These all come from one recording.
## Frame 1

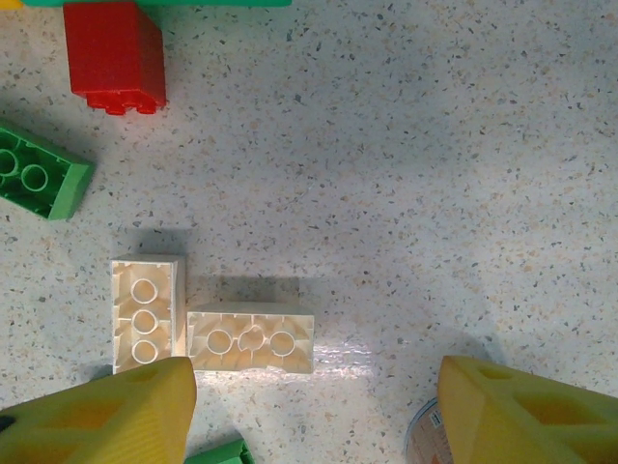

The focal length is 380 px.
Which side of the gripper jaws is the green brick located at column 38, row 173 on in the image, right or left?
Left.
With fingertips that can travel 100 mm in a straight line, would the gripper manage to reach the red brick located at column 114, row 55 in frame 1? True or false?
False.
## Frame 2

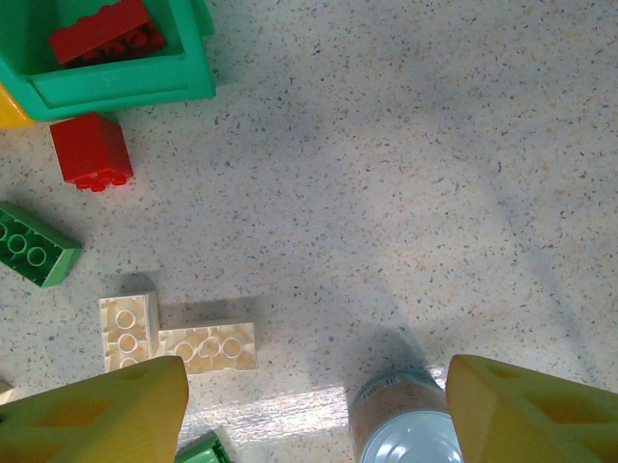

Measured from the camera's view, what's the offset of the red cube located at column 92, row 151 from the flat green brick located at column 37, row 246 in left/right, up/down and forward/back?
Right by 46 mm / up by 61 mm / back by 13 mm.
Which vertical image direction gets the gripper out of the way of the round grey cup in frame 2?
Up.
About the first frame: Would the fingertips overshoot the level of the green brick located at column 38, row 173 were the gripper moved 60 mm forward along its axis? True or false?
False.
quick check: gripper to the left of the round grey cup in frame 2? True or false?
True.
